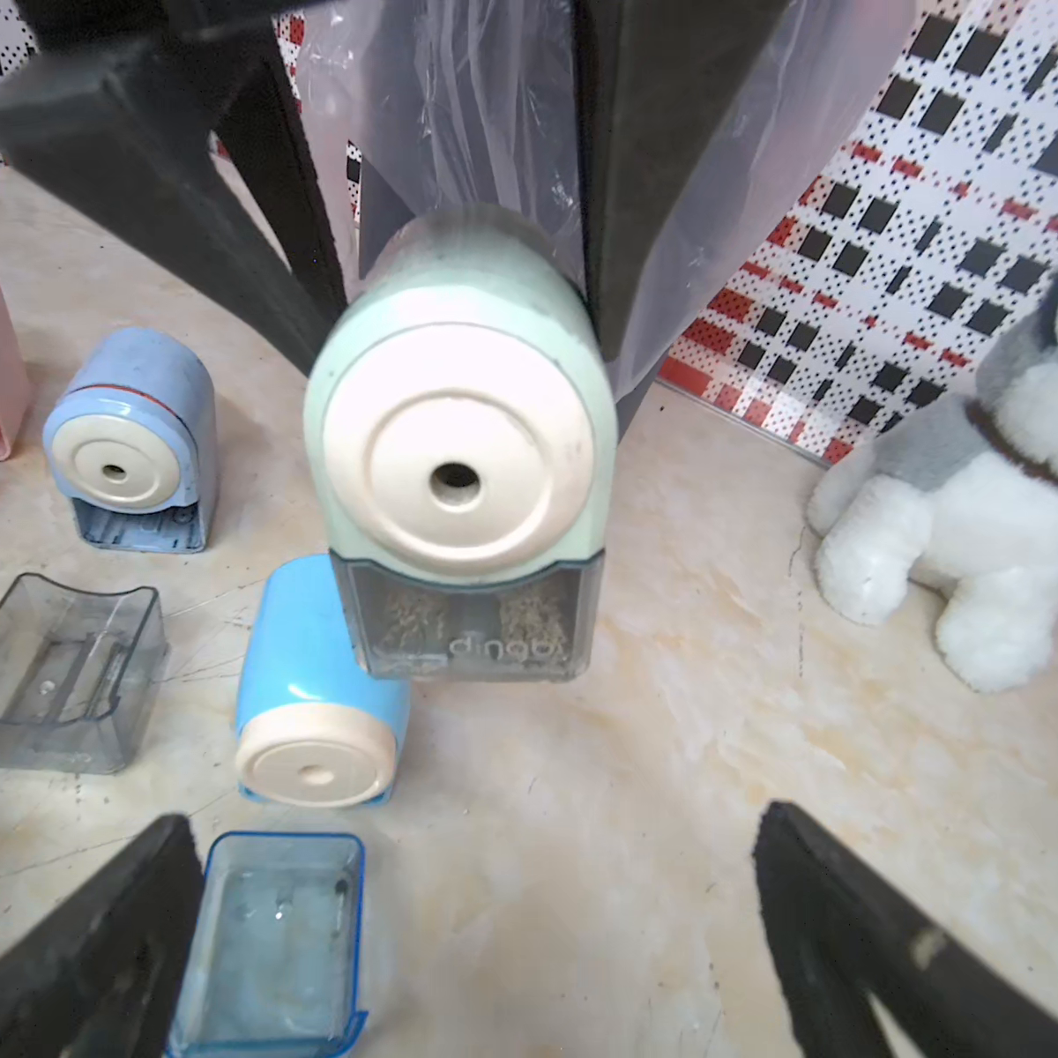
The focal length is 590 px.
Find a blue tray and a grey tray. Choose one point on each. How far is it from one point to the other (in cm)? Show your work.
Blue tray: at (272, 942), depth ≈ 20.2 cm
Grey tray: at (55, 673), depth ≈ 24.8 cm
Offset in the image plane ≈ 13.0 cm
Depth offset = 24.8 − 20.2 = 4.6 cm
Distance = √(offset in the image plane² + depth offset²) = √(13.0² + 4.6²) = 13.8 cm
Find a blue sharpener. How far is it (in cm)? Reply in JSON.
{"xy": [320, 705], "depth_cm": 17.7}
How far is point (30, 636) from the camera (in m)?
0.244
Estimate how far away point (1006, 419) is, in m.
0.324
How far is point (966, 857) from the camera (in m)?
0.288
